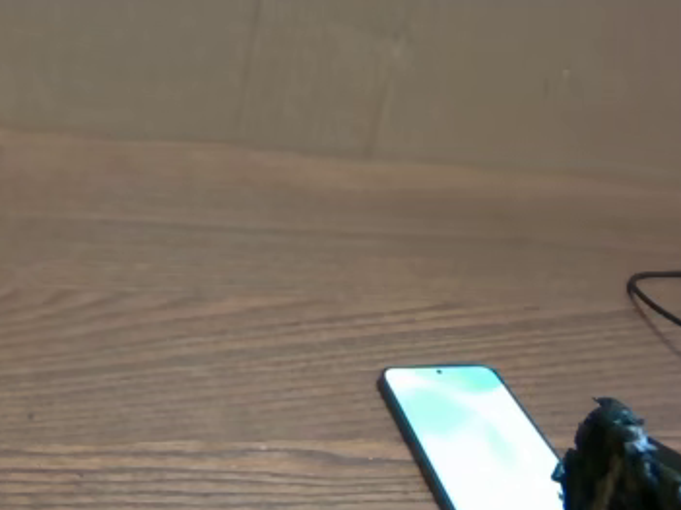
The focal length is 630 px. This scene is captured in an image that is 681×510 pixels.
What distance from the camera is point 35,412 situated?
291 millimetres

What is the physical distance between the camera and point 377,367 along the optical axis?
15.44 inches

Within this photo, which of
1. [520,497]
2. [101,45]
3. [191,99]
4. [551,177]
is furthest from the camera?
[551,177]

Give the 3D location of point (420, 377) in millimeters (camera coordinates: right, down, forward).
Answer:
(44, 71, 381)

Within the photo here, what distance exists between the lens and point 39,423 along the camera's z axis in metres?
0.286

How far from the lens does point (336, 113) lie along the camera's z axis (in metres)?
0.637

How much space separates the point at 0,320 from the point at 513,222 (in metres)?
0.458

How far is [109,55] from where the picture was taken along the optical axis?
53.5 centimetres

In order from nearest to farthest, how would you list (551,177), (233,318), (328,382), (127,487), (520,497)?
1. (127,487)
2. (520,497)
3. (328,382)
4. (233,318)
5. (551,177)

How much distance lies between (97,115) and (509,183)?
43.2 centimetres

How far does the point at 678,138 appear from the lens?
2.607 feet

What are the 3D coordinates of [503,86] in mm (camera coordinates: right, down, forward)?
(164, -175, 684)

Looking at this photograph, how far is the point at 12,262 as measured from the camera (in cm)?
38.0

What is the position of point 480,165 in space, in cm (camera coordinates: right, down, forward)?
(14.9, -9.9, 72.7)

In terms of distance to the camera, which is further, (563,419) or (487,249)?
(487,249)

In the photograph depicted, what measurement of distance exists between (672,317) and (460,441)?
0.897ft

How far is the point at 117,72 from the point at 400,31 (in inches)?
10.72

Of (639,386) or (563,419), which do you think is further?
(639,386)

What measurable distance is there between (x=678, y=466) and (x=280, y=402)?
0.901 ft

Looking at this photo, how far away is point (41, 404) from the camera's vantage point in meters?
0.296

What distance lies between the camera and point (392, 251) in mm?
518

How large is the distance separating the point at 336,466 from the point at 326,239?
0.225m

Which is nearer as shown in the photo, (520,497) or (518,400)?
(520,497)
